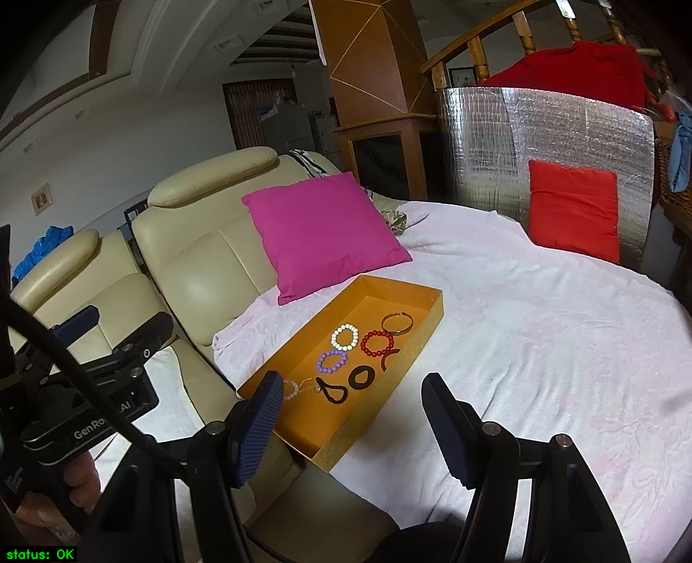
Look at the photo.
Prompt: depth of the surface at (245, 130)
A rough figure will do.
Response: 363cm

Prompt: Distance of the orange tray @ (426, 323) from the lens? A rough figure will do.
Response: 44cm

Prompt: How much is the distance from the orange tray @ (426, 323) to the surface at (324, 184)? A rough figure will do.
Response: 56cm

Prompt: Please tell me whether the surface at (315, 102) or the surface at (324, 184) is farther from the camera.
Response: The surface at (315, 102)

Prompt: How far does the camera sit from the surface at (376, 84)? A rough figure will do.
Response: 85cm

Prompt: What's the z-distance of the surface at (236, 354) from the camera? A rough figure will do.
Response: 60cm

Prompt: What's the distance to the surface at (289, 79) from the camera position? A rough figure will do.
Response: 378cm

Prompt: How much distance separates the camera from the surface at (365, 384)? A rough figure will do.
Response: 42cm

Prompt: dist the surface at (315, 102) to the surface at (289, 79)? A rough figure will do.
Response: 77cm

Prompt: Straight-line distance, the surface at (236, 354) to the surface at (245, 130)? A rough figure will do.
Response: 463cm

